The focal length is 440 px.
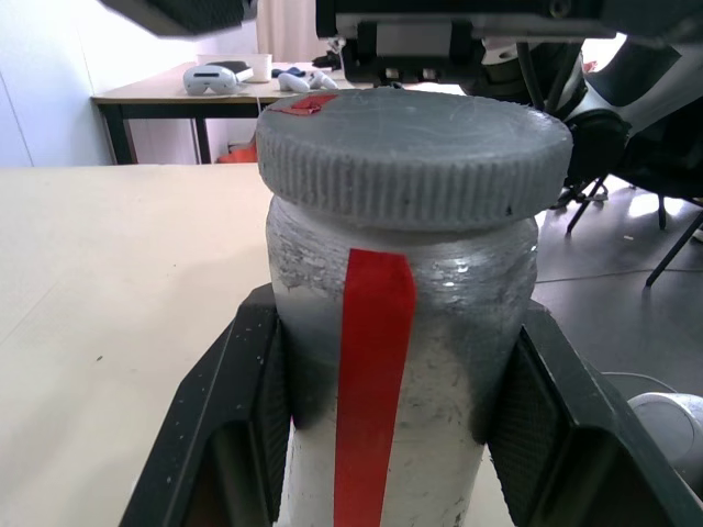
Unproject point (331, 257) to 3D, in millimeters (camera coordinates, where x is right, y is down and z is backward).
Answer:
(-3, -1, -61)

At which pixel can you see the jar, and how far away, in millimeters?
(400, 362), 63 millimeters

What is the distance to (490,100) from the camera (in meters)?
0.079

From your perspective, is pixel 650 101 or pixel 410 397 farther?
pixel 650 101

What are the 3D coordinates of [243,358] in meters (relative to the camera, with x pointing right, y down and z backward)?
(-0.016, 0.014, -0.065)

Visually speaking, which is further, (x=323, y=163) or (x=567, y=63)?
(x=567, y=63)

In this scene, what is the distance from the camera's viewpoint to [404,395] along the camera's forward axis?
65mm

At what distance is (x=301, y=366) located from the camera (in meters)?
0.071

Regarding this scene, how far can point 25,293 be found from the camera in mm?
359

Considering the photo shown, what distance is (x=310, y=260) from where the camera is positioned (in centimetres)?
6.2

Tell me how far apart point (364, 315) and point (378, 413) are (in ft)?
0.059

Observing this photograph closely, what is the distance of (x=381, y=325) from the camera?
6.0 cm

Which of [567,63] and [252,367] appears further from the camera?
[567,63]

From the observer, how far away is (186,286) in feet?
1.217

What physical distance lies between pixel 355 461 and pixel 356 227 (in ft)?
0.136

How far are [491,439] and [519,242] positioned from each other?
0.041m

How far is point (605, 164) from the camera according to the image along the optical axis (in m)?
0.319

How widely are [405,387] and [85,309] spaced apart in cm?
35.4
